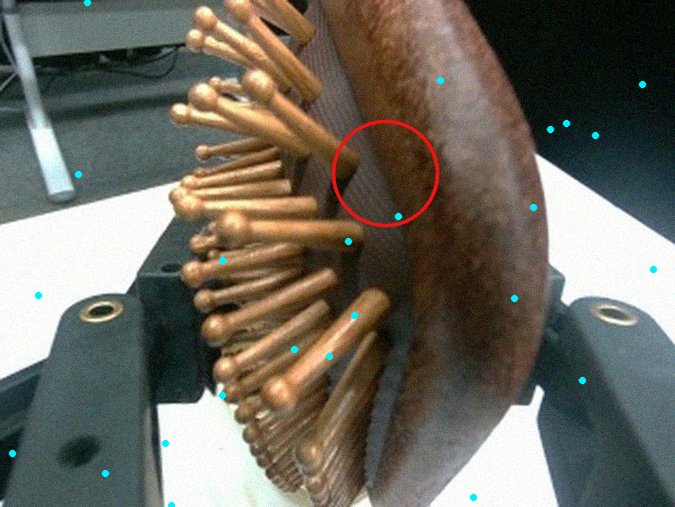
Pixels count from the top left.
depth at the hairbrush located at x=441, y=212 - 5.6cm
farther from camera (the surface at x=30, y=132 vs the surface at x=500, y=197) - The surface at x=30, y=132
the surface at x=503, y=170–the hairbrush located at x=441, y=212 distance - 0.8cm
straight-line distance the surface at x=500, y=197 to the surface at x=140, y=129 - 176.6cm
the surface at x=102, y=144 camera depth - 149.3cm
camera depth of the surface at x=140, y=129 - 159.8cm
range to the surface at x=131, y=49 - 186.8cm
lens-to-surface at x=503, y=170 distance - 5.4cm
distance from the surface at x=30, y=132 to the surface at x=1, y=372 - 151.8cm
